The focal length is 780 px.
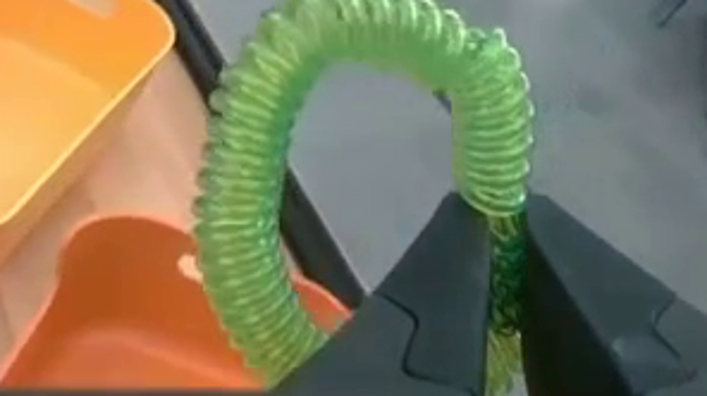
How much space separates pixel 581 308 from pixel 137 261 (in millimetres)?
338

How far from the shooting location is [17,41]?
1.623 feet

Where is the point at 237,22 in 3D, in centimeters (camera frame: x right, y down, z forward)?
(-28.4, -43.7, 191.5)

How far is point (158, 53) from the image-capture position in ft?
1.526

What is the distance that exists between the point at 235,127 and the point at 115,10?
1.292 ft

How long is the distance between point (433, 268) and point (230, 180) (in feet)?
0.129

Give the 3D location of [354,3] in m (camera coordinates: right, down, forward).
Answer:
(0.000, -0.027, 0.105)

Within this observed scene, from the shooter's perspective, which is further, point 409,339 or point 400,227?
point 400,227

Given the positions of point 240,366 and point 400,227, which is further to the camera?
point 400,227

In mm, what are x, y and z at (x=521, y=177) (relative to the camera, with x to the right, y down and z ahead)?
(23, -3, 106)

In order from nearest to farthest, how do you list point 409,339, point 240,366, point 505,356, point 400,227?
point 409,339
point 505,356
point 240,366
point 400,227

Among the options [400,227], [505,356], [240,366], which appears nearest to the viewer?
[505,356]

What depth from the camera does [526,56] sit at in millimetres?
2383

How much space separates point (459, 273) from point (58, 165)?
0.342 metres

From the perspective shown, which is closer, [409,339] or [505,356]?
[409,339]

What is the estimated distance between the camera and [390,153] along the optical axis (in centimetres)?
182.2

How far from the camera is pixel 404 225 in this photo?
5.549 feet

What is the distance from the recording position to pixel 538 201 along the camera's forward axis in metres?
0.098

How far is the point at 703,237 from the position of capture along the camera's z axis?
2171 mm

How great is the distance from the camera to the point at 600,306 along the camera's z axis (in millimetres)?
71

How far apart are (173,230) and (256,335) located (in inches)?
10.77

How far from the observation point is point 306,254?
476 millimetres

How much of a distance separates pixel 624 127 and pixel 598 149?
0.202 metres
